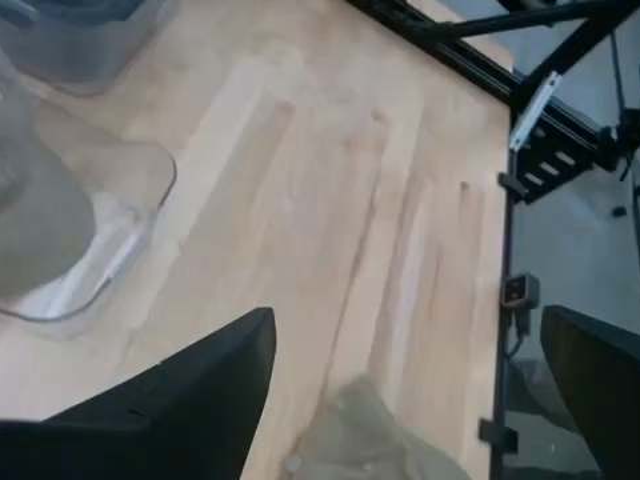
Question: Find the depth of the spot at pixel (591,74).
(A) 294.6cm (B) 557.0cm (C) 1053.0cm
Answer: A

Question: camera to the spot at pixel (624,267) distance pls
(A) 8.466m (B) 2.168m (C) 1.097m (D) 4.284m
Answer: B

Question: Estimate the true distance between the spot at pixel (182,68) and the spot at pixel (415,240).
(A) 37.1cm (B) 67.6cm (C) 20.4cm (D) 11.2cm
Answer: A

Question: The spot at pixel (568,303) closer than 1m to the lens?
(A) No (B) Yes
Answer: A

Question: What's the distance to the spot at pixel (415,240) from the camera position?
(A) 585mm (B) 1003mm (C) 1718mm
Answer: A

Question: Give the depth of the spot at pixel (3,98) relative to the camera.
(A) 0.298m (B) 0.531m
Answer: A

